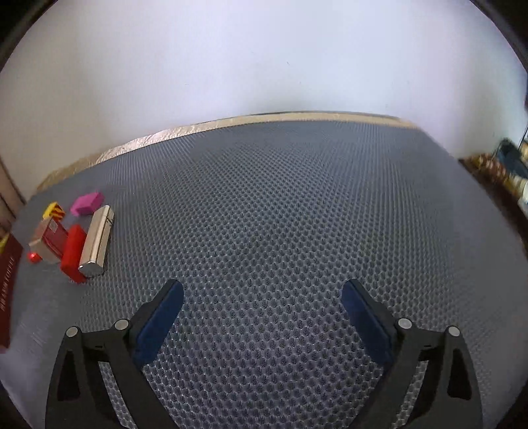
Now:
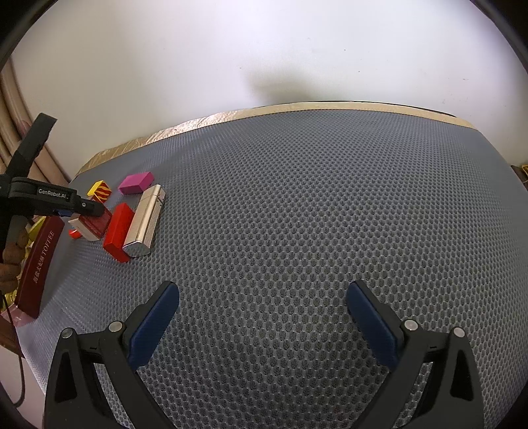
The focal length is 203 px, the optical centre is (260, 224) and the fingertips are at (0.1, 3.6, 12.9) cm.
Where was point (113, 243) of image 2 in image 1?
[69, 264]
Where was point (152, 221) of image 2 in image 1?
[103, 241]
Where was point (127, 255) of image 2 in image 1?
[83, 276]
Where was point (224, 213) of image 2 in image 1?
[174, 228]
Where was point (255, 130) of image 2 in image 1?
[199, 146]
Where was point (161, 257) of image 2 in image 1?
[114, 275]
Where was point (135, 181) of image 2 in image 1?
[86, 202]
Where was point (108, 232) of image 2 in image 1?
[65, 254]
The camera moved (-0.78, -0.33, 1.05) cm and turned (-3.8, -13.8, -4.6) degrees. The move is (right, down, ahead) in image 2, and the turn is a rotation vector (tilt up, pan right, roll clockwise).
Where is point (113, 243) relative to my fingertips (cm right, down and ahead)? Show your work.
Same point in image 1: (69, 264)
Lens distortion: too large to triangulate
Estimated depth ~ 17.6 cm
Right of the camera ~ -15.9 cm
Down from the camera ~ 2.0 cm
From the fingertips = (right, down, depth) - fingertips = (-15.9, 2.0, 17.6) - (0.1, 3.6, 12.9) = (-16.0, -1.6, 4.7) cm
Between the fingers? no
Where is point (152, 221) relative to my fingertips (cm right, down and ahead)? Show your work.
Same point in image 1: (103, 241)
Lens distortion: too large to triangulate
Estimated depth ~ 20.8 cm
Right of the camera ~ -12.2 cm
Down from the camera ~ -0.3 cm
From the fingertips = (right, down, depth) - fingertips = (-12.2, -0.3, 20.8) - (0.1, 3.6, 12.9) = (-12.3, -3.9, 7.9) cm
Between the fingers? no
